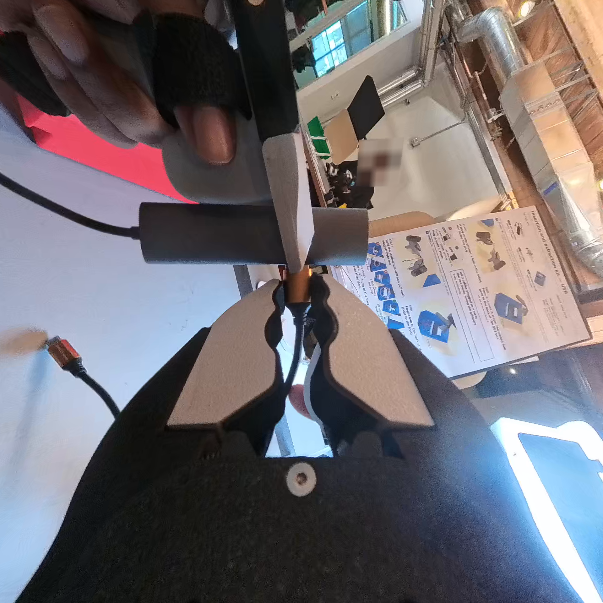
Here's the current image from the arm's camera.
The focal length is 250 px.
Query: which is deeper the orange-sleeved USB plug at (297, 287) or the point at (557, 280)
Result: point at (557, 280)
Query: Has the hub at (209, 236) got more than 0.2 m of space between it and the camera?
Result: No
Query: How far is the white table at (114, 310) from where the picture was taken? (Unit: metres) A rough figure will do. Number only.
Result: 0.24
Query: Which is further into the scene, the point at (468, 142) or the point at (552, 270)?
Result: point at (468, 142)
